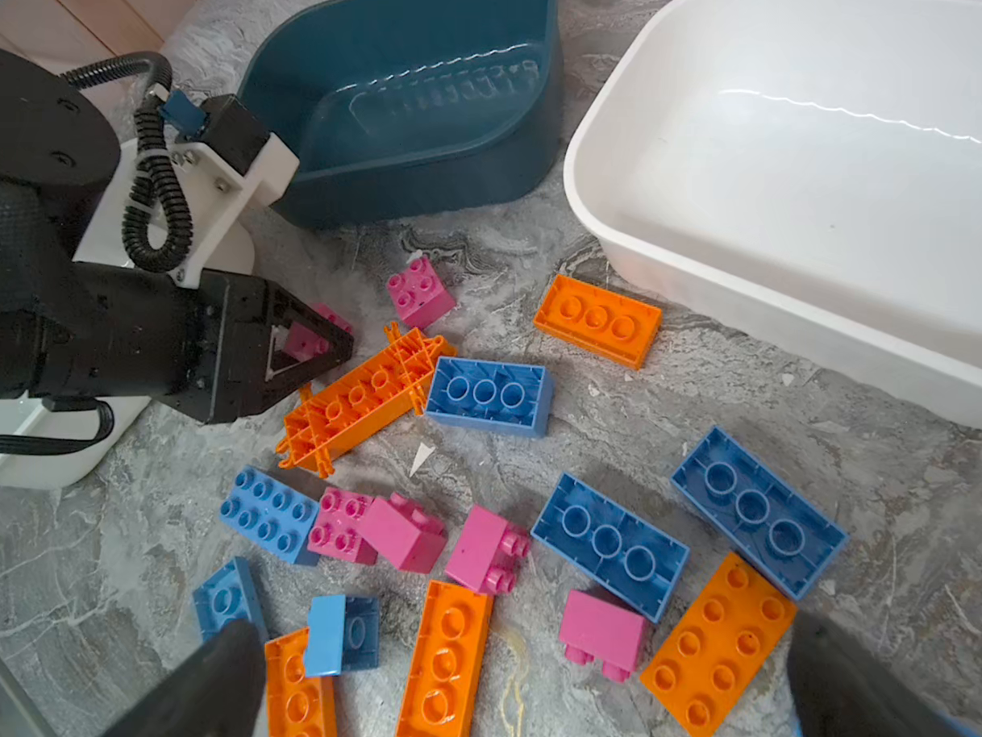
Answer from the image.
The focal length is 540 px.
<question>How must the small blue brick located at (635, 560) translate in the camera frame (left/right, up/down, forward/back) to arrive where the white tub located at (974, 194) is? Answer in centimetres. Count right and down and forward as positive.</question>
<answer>[17, -16, 2]</answer>
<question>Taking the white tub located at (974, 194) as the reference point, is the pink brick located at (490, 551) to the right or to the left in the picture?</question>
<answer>left</answer>
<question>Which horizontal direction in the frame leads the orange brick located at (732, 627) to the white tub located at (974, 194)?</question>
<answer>right</answer>
